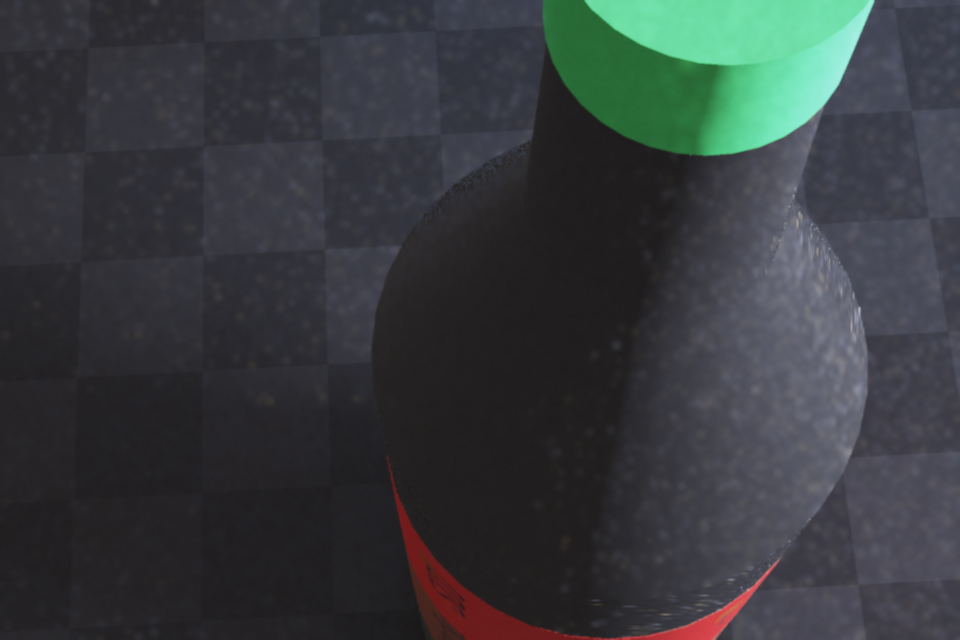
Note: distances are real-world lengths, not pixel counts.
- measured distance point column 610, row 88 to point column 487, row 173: 0.09 m.
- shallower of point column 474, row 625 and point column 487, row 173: Point column 487, row 173.
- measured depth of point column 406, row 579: 0.42 m.
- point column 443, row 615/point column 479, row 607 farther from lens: Point column 443, row 615.
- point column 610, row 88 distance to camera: 0.15 m.
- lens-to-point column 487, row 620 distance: 0.29 m.
